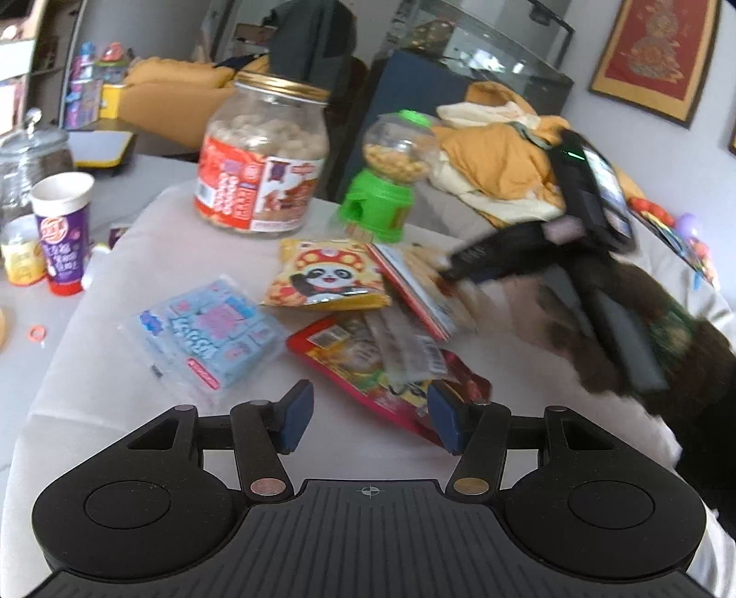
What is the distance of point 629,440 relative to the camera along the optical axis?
0.828 ft

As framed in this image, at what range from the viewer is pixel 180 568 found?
3.5 centimetres

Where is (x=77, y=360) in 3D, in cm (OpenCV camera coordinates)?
(-15.7, 3.0, 13.4)

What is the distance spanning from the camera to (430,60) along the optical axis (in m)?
1.241

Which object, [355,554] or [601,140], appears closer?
[355,554]

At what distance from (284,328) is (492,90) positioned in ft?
5.008

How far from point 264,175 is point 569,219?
0.747 feet

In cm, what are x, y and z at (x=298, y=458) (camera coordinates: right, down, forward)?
(-3.4, 7.4, 15.3)

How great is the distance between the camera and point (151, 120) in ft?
3.541

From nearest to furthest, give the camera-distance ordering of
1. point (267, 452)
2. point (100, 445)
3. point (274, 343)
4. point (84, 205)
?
point (267, 452) → point (100, 445) → point (274, 343) → point (84, 205)

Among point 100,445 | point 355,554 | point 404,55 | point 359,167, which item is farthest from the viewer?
point 359,167

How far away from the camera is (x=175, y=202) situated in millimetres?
291

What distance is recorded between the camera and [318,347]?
194 millimetres

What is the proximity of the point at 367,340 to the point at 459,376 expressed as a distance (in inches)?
2.60

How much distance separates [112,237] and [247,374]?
1.236 ft

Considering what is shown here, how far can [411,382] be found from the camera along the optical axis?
18.9 centimetres

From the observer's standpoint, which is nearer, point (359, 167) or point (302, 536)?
point (302, 536)

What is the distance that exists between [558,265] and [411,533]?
0.210 metres

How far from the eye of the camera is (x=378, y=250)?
264mm

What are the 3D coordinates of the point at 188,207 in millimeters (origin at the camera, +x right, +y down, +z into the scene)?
(-175, -94, 293)

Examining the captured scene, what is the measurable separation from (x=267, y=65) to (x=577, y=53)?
5.628 ft

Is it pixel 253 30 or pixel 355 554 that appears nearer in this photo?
pixel 355 554

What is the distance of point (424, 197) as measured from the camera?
40.85 inches
